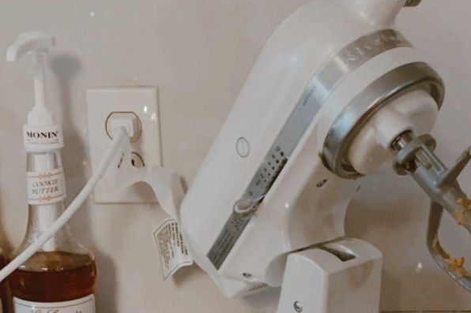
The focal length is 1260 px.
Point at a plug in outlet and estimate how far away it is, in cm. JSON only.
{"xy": [138, 141], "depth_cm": 112.7}
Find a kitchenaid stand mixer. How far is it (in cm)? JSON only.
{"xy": [329, 277], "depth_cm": 98.6}
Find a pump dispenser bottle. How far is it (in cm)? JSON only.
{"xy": [53, 281], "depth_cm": 109.2}
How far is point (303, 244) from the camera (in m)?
1.019
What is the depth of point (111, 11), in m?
1.086
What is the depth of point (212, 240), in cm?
104.2
